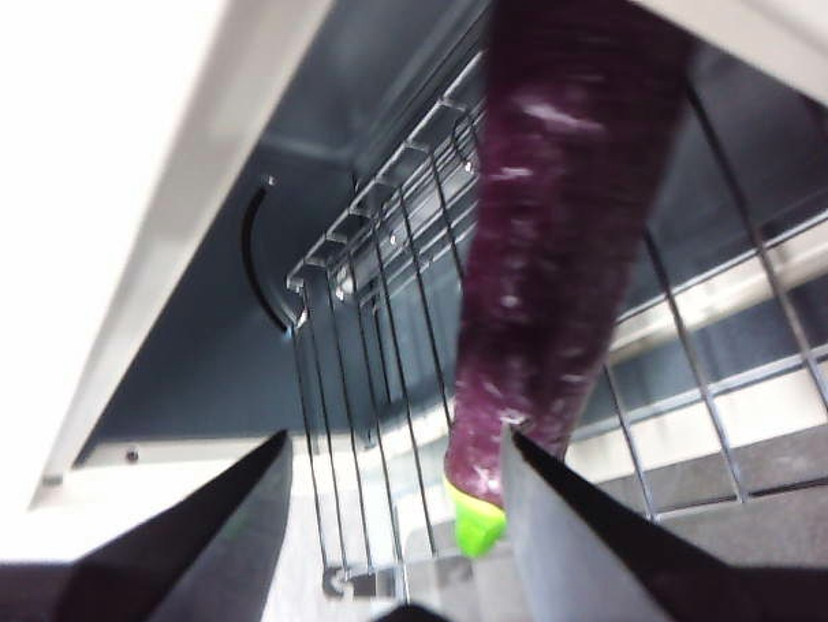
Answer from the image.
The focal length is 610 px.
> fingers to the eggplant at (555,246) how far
0.056 meters
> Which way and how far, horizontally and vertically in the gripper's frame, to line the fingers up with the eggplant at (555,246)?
right: 0.034 meters, up: 0.039 meters
